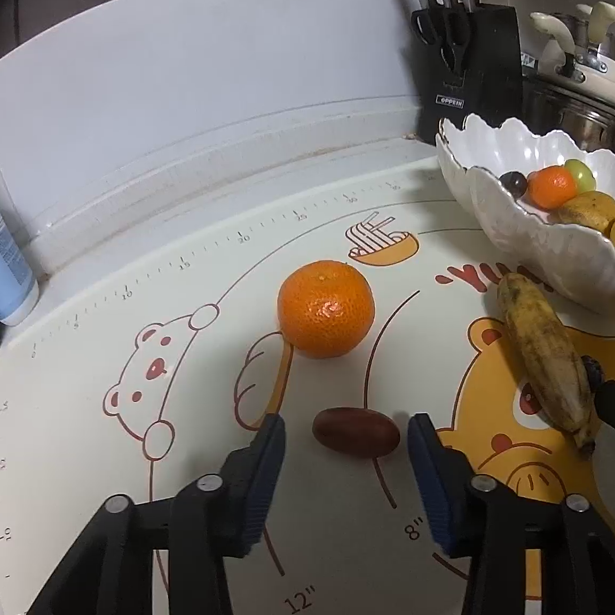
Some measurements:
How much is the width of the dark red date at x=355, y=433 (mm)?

It's about 20 mm across.

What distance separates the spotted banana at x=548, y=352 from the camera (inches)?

About 5.0 in from the camera.

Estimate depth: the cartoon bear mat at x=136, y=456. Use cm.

12.4 cm, roughly.

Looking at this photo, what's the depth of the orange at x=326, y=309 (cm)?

I'd estimate 13.8 cm.

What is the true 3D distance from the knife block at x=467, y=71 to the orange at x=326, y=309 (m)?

It's about 0.374 m.

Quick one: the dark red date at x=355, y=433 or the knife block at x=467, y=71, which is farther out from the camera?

It's the knife block.

